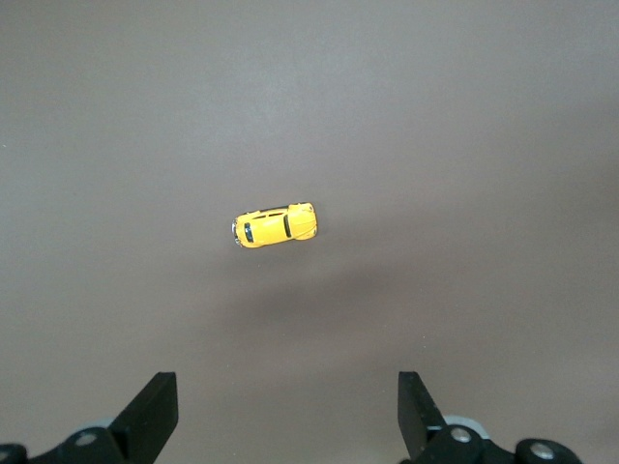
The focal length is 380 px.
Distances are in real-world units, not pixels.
Q1. Tell me how far it is between the spot at (538,353) and the spot at (205,194).
A1. My estimate is 53.7 cm.

Q2. How far is the spot at (205,194) from where the picture was taken?
A2. 49.2 cm, roughly.

Q3. What is the true 3D distance from the spot at (437,334) to the spot at (495,384)?
A3. It comes to 12.8 cm.

